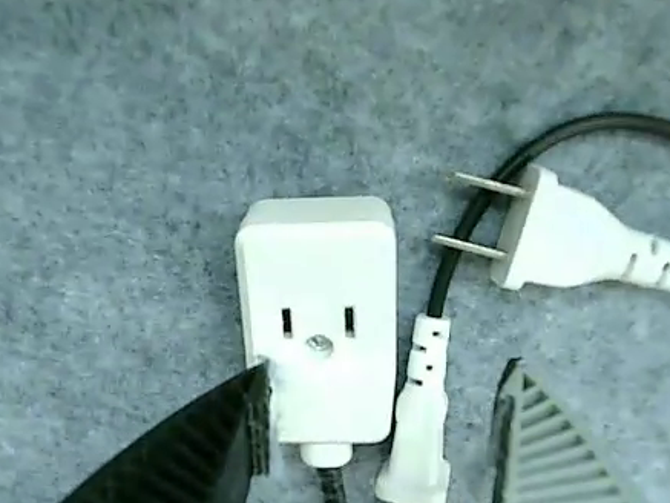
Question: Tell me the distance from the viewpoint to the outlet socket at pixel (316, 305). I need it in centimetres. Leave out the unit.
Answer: 14.0

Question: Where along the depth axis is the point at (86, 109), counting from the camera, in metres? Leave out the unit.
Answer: 0.148

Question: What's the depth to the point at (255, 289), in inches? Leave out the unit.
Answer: 5.5

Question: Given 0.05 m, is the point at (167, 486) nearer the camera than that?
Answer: No.

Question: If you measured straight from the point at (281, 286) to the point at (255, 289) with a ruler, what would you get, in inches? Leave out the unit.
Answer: 0.2

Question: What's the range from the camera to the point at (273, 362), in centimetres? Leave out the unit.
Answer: 14.5

